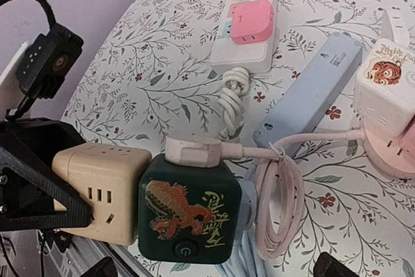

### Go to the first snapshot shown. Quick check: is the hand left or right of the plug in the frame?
right

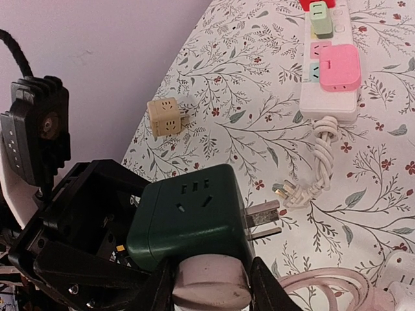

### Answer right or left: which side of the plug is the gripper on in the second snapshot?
left

